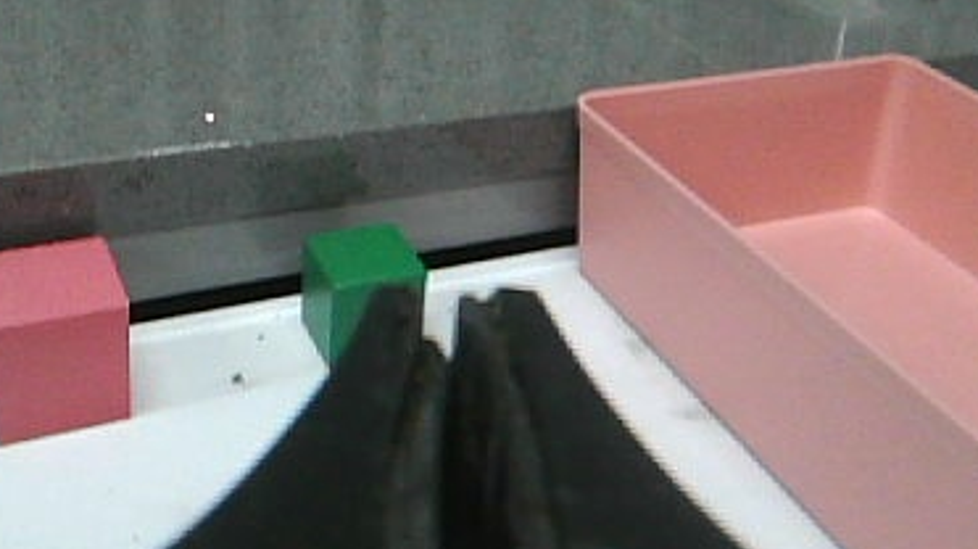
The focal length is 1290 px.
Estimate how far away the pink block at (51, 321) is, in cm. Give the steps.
Real size ≈ 8.3 cm
Edge pixels: (40, 245), (68, 428)
Apparent size = √((68 - 40)² + (428 - 245)²) = 185 px
Depth = focal length × real size / apparent size = 1290 × 8.3 / 185 = 57.9 cm
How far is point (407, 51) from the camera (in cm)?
75.8
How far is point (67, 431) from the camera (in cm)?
57.5
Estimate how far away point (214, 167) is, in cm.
63.4
